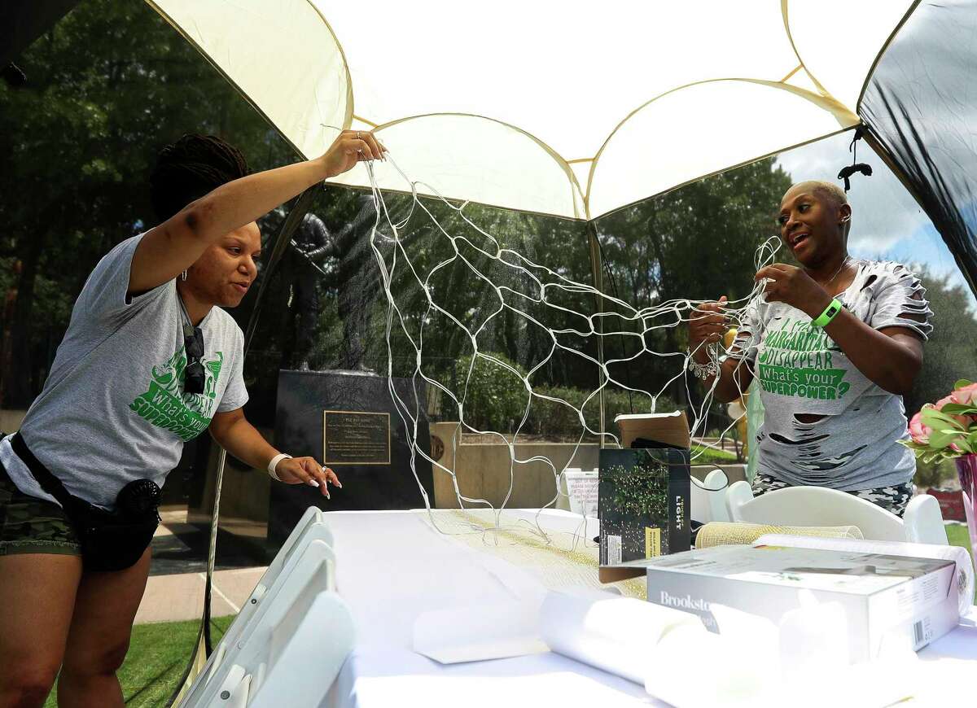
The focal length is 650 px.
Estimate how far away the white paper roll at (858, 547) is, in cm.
66.5
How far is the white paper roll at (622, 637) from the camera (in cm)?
46.4
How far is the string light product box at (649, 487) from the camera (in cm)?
80.5
